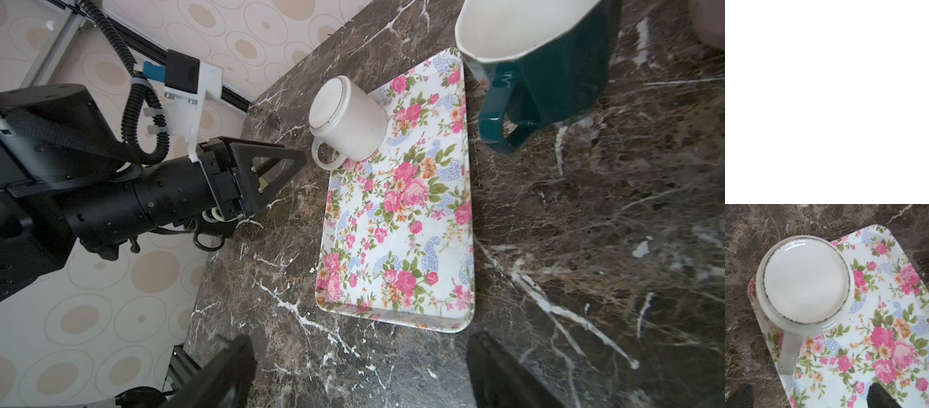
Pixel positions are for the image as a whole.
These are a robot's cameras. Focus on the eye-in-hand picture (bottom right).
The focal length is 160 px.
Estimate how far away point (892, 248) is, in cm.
23.1
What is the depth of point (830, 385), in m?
0.185
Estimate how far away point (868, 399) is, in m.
0.095
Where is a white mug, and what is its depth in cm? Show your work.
Pixel: (806, 280)
Endpoints: (764, 313), (854, 288)
Apparent size = sqrt((854 - 764)^2 + (313 - 288)^2) = 93 px
Physical size ≈ 7.5 cm
Distance = focal length * physical size / apparent size = 160 * 7.5 / 93 = 12.9 cm
